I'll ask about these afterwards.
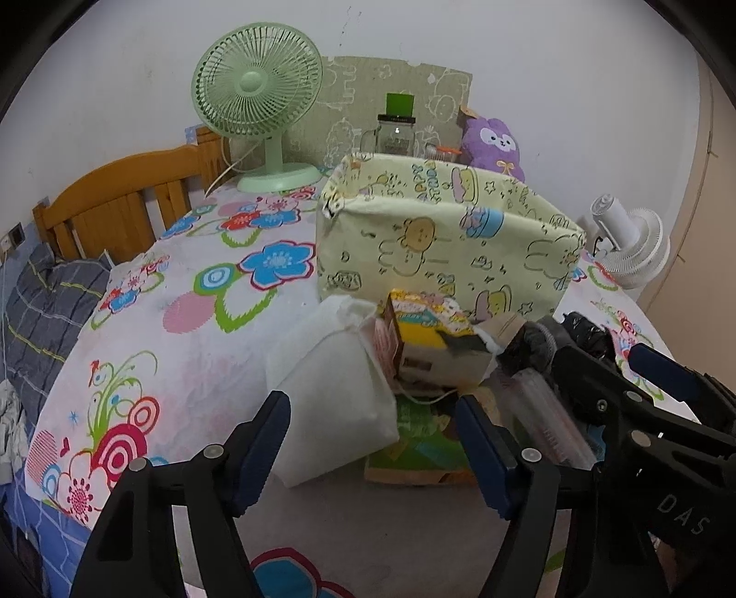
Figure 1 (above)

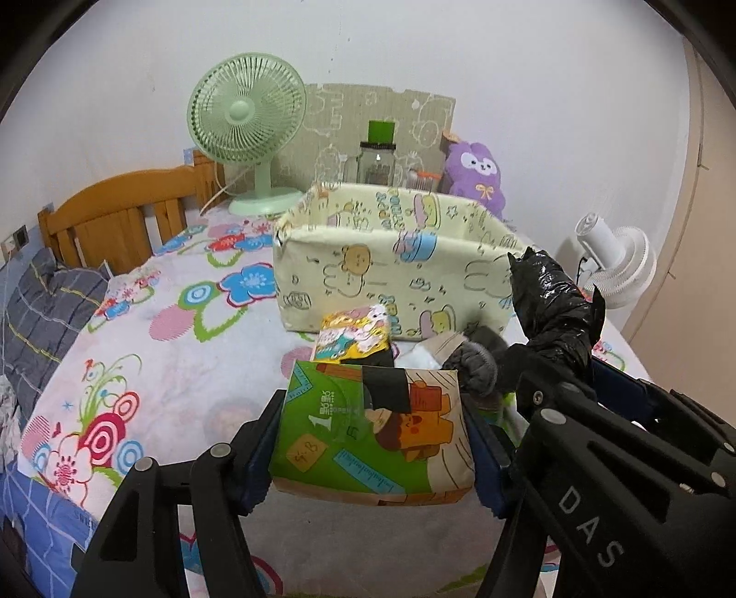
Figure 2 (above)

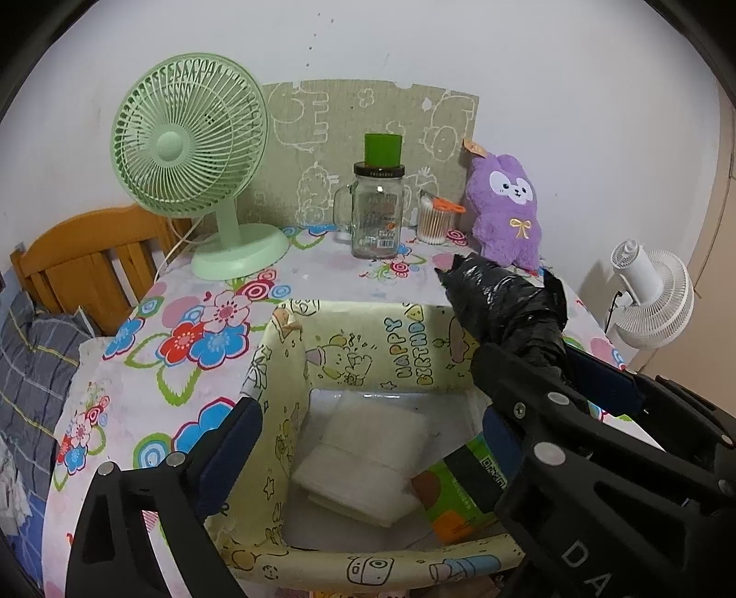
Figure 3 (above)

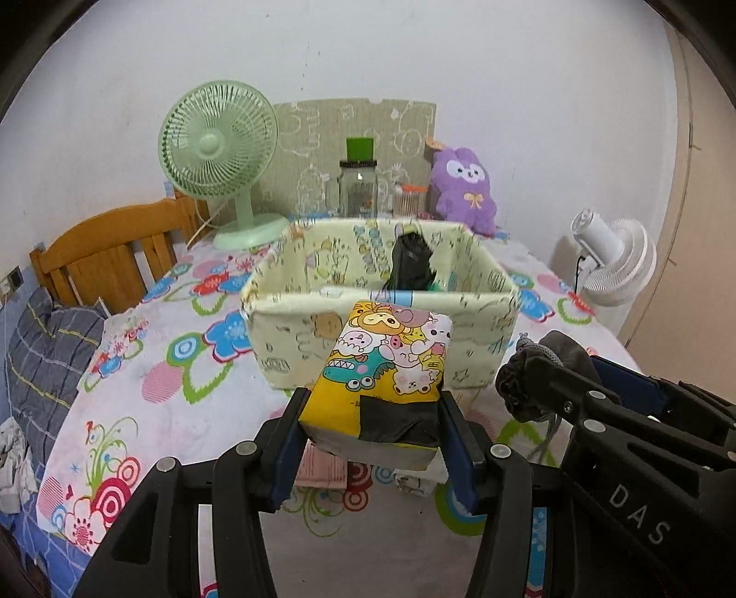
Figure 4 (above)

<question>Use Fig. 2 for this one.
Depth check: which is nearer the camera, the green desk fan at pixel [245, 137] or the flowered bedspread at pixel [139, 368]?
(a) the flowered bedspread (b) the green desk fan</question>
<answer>(a)</answer>
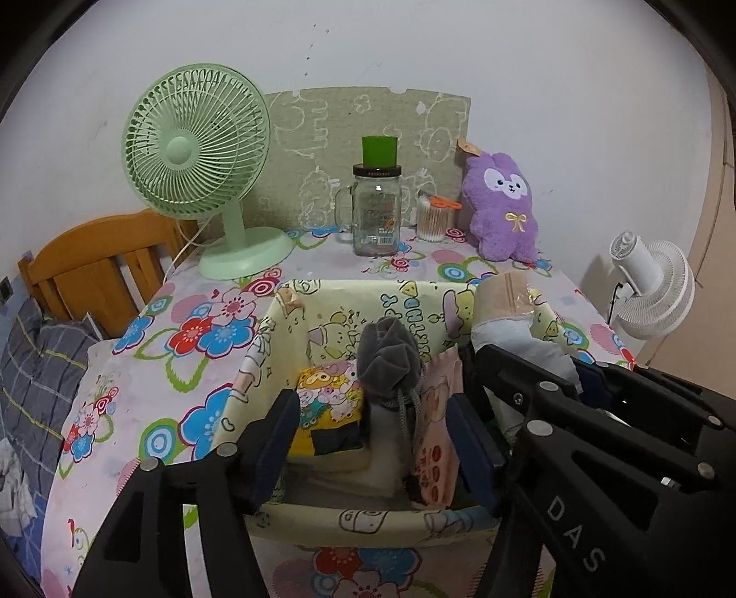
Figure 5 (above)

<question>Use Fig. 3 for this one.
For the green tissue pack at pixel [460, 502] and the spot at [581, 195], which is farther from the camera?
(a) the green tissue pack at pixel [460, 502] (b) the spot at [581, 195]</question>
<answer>(b)</answer>
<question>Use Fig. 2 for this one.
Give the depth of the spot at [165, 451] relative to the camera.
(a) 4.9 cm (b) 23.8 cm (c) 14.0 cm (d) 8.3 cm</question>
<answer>(c)</answer>
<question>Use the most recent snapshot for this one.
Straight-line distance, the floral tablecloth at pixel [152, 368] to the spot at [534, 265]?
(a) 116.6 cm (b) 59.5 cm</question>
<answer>(b)</answer>
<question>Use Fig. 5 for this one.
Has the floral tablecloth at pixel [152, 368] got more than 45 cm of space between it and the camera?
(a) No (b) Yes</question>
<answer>(a)</answer>
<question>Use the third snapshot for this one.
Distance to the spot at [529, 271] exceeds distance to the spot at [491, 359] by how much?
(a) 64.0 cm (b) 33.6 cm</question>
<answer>(b)</answer>
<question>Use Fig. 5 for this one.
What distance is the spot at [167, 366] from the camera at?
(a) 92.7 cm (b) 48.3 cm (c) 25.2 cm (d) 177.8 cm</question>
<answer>(c)</answer>
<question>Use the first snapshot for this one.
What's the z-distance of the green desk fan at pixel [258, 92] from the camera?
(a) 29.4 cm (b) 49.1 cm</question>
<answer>(a)</answer>
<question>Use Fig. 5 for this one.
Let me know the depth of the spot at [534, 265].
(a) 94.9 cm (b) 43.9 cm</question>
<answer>(b)</answer>
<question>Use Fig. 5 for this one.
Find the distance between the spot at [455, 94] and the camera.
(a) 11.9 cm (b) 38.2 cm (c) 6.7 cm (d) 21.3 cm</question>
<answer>(b)</answer>
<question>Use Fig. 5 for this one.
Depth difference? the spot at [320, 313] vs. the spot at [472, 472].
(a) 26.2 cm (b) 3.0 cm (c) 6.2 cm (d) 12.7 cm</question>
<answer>(d)</answer>
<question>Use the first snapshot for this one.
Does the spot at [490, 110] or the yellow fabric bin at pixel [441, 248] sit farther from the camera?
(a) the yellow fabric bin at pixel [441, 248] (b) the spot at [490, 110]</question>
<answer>(b)</answer>
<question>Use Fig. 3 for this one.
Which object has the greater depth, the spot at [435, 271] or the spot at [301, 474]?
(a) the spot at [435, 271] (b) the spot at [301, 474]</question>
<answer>(a)</answer>
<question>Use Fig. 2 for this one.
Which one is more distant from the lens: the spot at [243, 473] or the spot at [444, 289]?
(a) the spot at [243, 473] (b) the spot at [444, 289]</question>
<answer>(b)</answer>
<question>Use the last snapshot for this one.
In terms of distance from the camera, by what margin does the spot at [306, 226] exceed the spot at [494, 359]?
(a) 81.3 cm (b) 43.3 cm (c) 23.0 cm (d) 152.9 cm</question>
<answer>(b)</answer>
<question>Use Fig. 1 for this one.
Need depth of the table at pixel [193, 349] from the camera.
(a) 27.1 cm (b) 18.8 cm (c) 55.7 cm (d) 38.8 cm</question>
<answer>(b)</answer>
